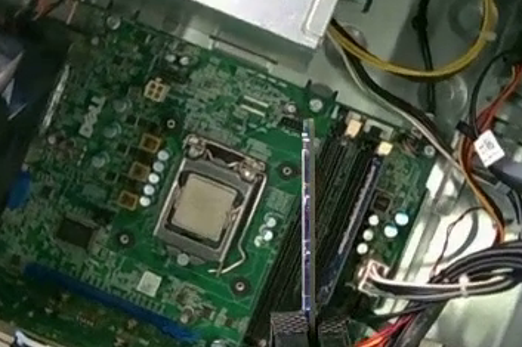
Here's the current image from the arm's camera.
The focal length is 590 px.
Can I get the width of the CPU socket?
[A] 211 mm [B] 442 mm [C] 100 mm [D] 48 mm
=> D
